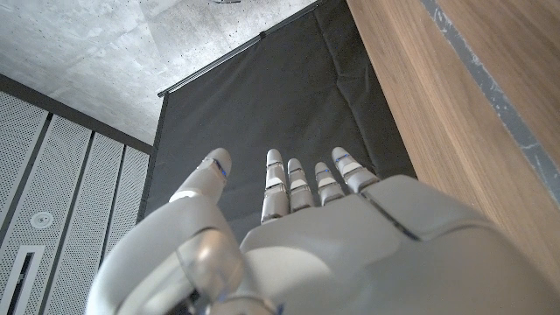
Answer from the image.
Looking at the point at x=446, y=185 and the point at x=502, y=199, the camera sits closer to the point at x=502, y=199.
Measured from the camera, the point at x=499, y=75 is 18.6 centimetres away.
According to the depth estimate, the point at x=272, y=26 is 83.4 centimetres from the camera.
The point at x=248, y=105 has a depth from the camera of 70.2 centimetres.
